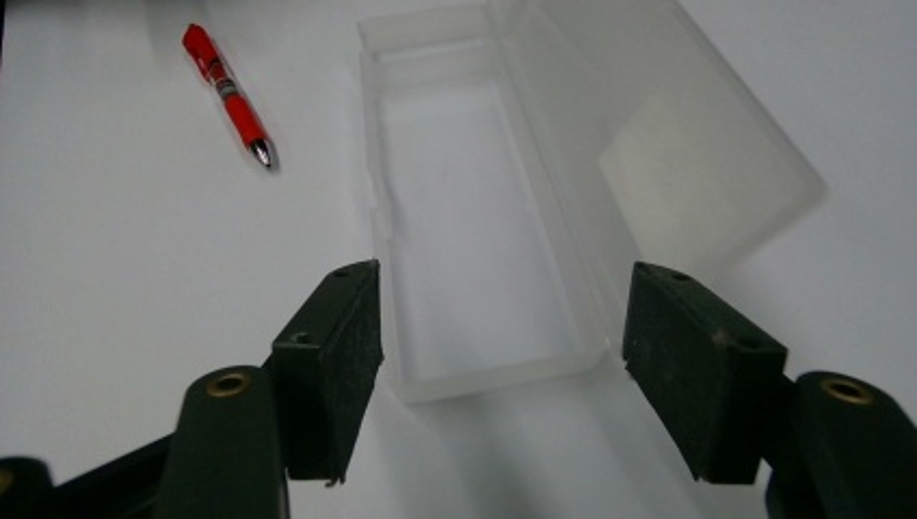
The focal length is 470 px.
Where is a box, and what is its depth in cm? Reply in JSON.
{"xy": [578, 148], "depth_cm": 21.7}
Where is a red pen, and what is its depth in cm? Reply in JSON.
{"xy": [200, 44], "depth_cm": 27.3}
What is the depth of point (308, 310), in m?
0.080
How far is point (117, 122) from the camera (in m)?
0.256
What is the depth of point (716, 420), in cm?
7.2
